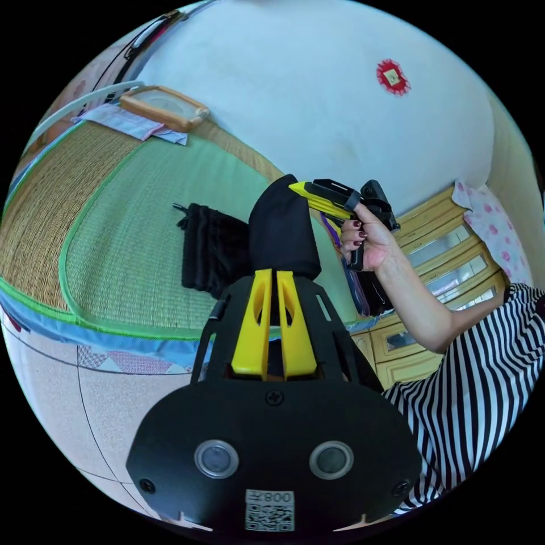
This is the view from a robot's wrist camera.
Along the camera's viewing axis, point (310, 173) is 1.35 meters out.
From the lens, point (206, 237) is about 0.40 meters away.
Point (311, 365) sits 0.06 meters from the camera.
